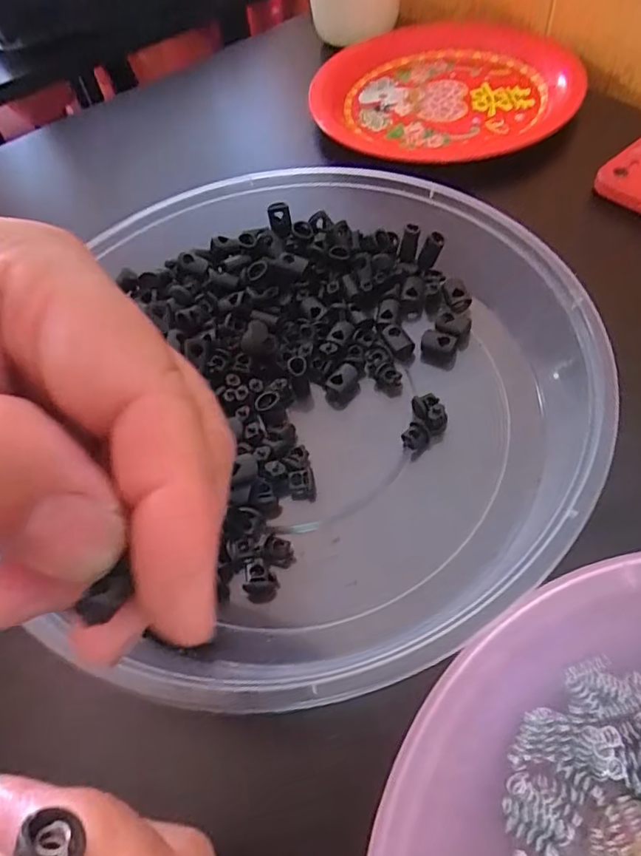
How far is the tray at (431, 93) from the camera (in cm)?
35.3
